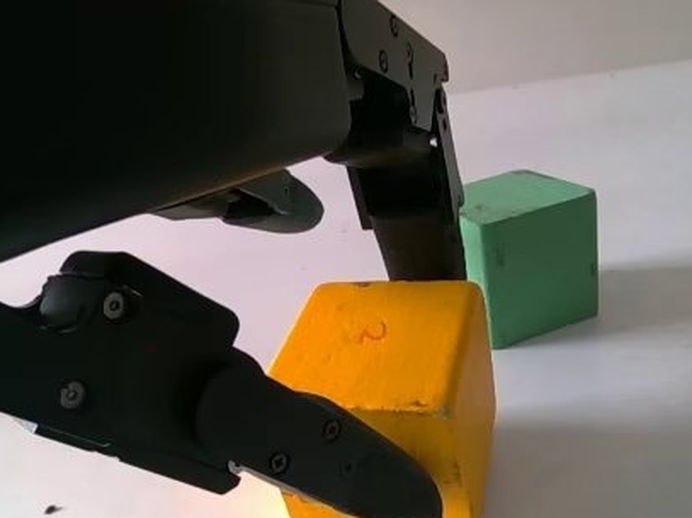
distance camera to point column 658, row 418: 191 mm.
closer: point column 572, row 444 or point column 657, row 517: Point column 657, row 517.
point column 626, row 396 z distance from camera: 201 mm.
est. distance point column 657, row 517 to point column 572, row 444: 31 mm.
